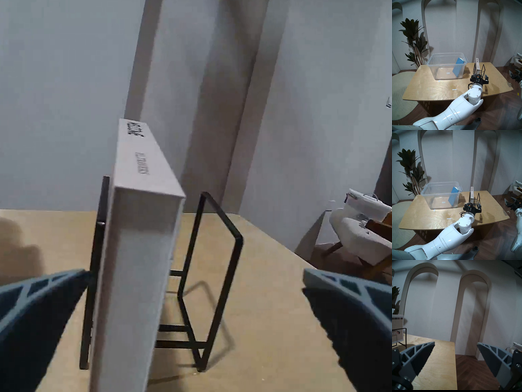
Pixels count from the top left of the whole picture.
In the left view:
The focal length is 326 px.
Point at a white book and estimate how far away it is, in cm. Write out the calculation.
Location: (136, 292)
Edges: (100, 276), (166, 285)
Size in the image = √((166 − 100)² + (285 − 276)²) = 67 px
Physical size ≈ 3.1 cm
Depth = focal length × physical size ÷ size in the image = 326 × 3.1 ÷ 67 = 15.1 cm
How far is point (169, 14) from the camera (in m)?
1.55
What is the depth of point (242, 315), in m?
0.39
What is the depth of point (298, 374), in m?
0.31
